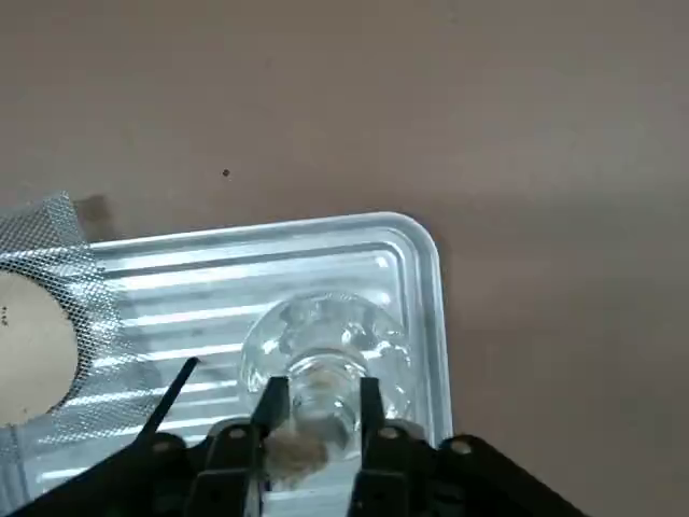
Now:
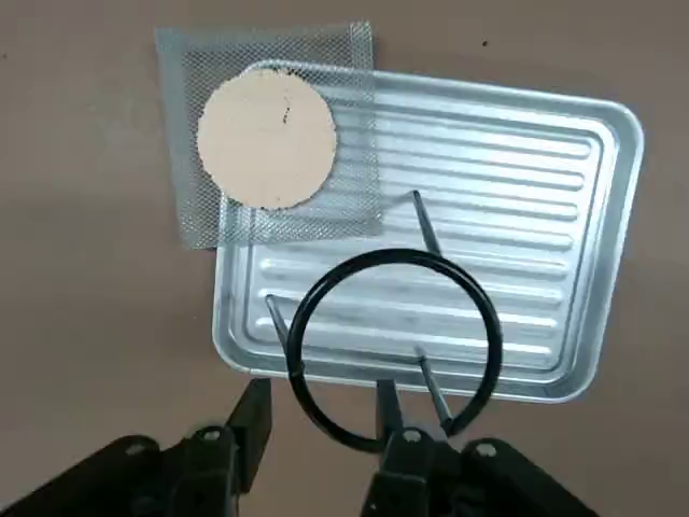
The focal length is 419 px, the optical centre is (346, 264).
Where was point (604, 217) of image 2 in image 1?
[426, 335]
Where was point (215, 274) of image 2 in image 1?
out of view
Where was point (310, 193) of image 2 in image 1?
[64, 393]
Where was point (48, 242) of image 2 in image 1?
out of view
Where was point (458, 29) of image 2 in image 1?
[190, 163]
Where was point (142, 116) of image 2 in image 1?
out of view
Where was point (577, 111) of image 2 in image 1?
[356, 225]
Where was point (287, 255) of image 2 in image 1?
[68, 462]
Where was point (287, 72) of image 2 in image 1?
out of view
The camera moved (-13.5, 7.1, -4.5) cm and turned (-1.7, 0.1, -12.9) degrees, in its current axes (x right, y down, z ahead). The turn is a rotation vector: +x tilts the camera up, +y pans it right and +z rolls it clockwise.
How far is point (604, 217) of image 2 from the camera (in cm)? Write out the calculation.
Match in image 1: (426, 335)
Lens distortion: small
With the camera's turn undone = (426, 335) rotated by (1.7, -0.1, 12.9) degrees = (408, 338)
Shift in x = 408 - 604 = -196 px
Pixels from centre = 408 - 346 = 62 px
Depth = (focal length * move right - pixels from centre * move ahead) / shift = (419 * (-13.5) - 62 * (-4.5)) / (-196) = (-5656.5 - (-279)) / (-196) = -5377.5 / (-196) = 27.4 cm
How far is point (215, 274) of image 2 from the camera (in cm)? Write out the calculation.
Match in image 1: out of view, so can't triangulate
Estimated depth ~ 26.7 cm
